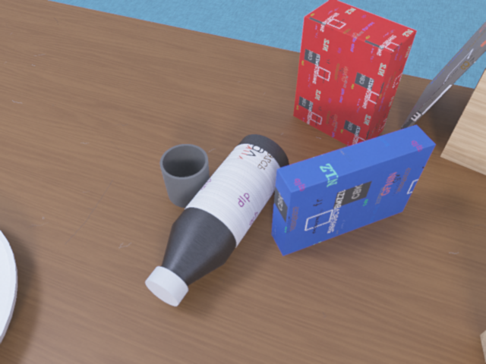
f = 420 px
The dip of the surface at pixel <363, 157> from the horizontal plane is 0°.
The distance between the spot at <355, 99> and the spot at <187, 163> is 17.3 centimeters.
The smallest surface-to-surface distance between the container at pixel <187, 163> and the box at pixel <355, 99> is 13.2 centimeters.
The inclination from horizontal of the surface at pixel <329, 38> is 90°.
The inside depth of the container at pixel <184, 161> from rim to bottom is 4.1 centimeters.
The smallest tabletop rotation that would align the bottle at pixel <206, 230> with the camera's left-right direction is 60°.
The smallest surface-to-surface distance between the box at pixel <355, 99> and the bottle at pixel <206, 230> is 8.4 centimeters.
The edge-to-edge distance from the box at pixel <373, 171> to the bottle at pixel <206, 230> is 1.4 centimeters.
